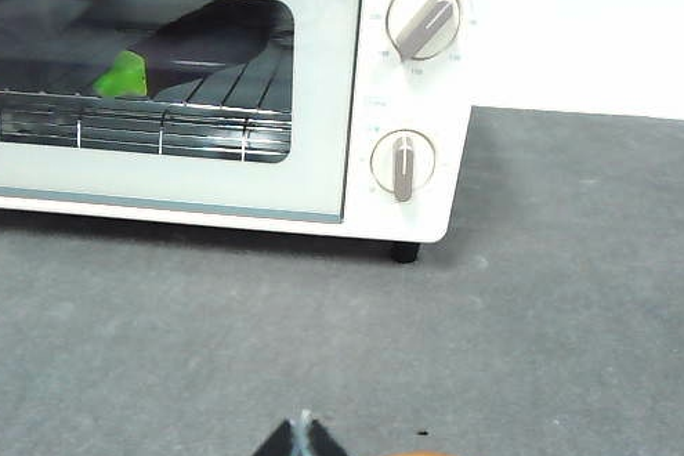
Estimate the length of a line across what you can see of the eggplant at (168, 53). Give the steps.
Real span ~ 11.3 cm
Edges: (95, 80), (284, 11)
Span in pixels = sqrt((284 - 95)**2 + (80 - 11)**2) = 201 px
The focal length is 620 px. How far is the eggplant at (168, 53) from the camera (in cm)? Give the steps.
Depth = focal length * real span / span in pixels = 620 * 11.3 / 201 = 34.9 cm
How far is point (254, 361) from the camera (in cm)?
32.8
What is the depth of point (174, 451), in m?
0.276
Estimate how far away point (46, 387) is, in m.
0.303
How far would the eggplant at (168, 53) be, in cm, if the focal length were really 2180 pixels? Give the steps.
Depth = focal length * real span / span in pixels = 2180 * 11.3 / 201 = 122.6 cm
